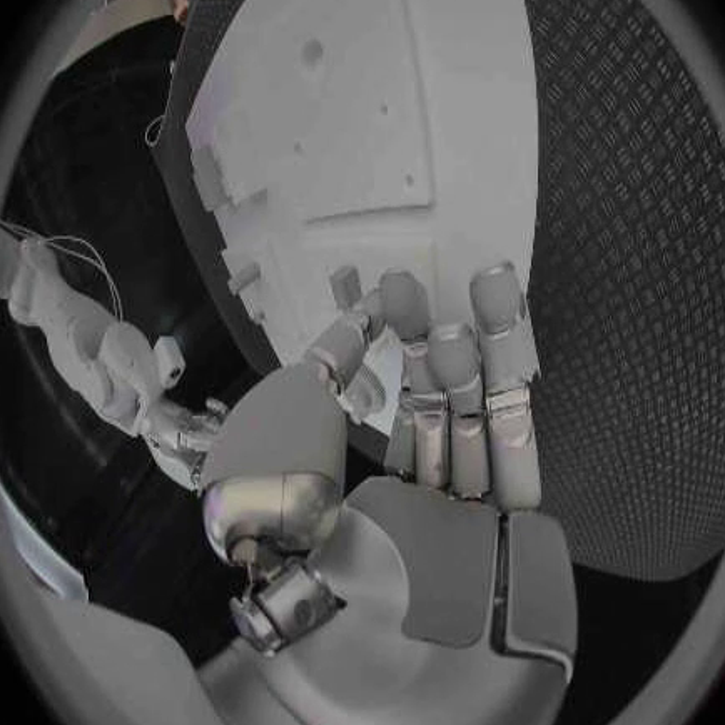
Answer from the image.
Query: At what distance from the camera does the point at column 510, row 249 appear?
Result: 8.9 centimeters.
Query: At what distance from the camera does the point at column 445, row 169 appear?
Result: 8.8 centimeters.
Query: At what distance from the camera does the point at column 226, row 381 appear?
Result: 126.7 centimeters.
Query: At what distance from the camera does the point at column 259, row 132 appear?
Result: 13.5 centimeters.
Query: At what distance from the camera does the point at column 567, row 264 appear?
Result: 7.7 centimeters.
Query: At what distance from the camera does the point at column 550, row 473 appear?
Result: 15.0 centimeters.
